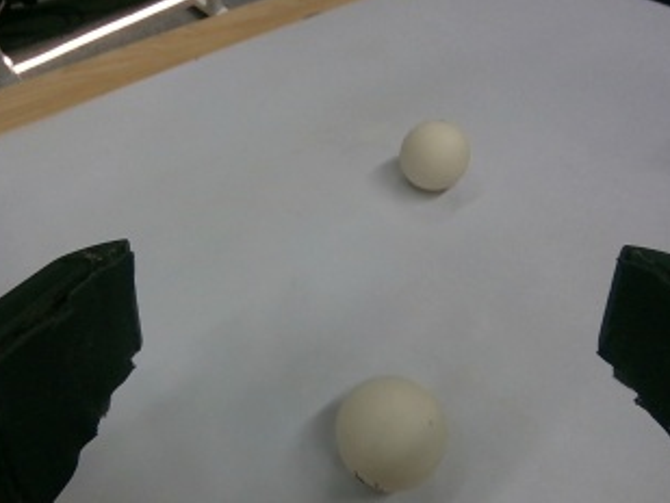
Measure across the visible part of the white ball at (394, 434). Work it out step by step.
Actual size ≈ 3.8 cm
Edge pixels: (337, 434), (445, 434)
Size in the image = 445 - 337 = 108 px
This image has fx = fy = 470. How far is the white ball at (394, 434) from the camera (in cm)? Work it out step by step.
Depth = focal length * actual size / size in the image = 470 * 3.8 / 108 = 16.5 cm
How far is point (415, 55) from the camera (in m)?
0.388
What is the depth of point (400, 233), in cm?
26.3
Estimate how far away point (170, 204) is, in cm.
27.4
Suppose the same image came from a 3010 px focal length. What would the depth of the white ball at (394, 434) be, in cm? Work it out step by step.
Depth = focal length * actual size / size in the image = 3010 * 3.8 / 108 = 105.9 cm
